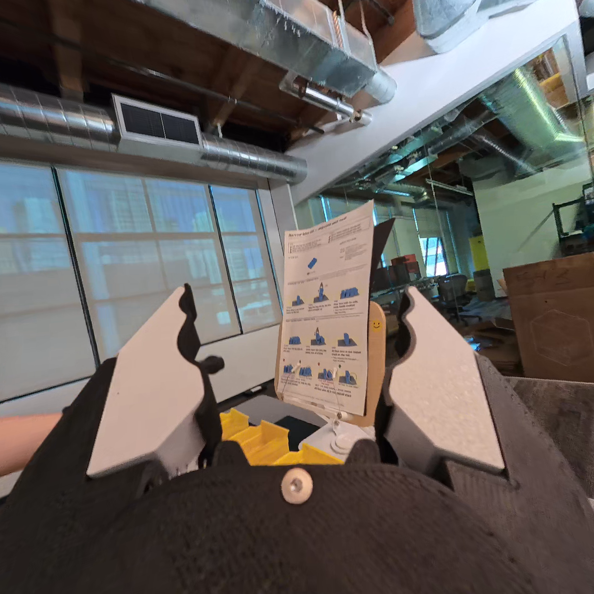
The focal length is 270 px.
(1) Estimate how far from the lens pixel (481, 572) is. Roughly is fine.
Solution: 4 centimeters
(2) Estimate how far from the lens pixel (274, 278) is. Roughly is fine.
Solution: 401 centimeters
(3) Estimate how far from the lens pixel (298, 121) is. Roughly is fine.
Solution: 298 centimeters
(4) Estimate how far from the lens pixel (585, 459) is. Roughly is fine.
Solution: 128 centimeters
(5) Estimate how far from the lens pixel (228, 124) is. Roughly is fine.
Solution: 341 centimeters
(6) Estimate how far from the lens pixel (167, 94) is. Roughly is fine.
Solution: 284 centimeters
